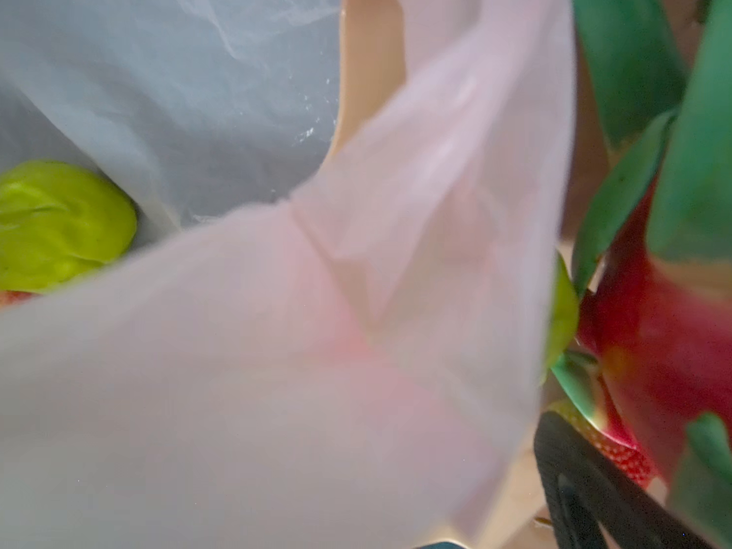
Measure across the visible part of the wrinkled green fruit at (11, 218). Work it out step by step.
Actual size ≈ 5.4 cm
Edges: (8, 171), (17, 290)
Size in the image = √((17 - 8)² + (290 - 171)²) = 119 px
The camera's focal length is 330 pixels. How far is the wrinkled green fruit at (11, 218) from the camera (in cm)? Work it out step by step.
Depth = focal length · actual size / size in the image = 330 · 5.4 / 119 = 15.0 cm
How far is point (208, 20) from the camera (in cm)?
14.6
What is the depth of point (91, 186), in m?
0.169
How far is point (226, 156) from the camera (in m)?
0.164
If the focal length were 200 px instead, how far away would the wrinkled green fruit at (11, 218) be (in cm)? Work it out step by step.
Depth = focal length · actual size / size in the image = 200 · 5.4 / 119 = 9.1 cm
